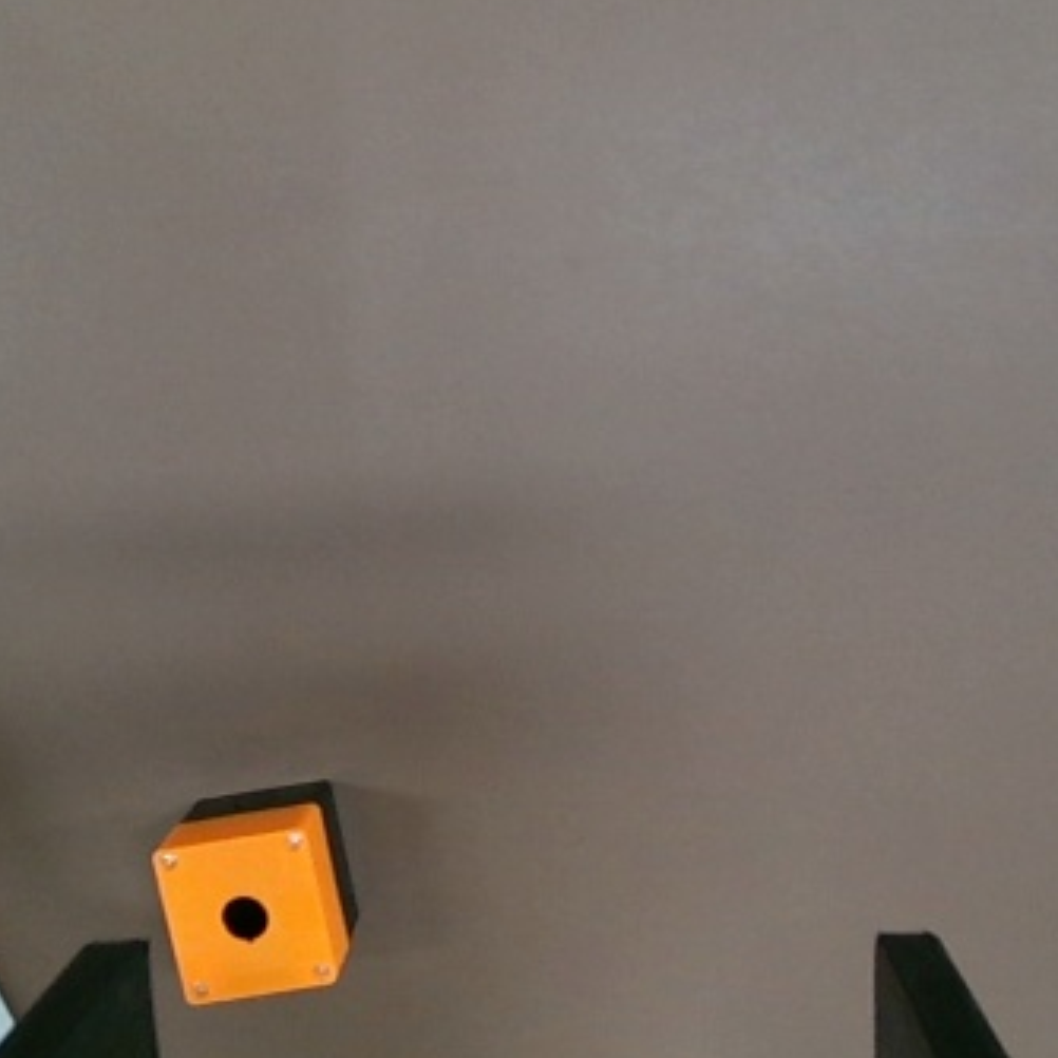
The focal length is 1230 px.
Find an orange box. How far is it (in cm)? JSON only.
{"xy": [254, 872], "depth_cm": 56.3}
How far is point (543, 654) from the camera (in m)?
0.612
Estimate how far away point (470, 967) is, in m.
0.638
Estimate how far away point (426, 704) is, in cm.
61.6
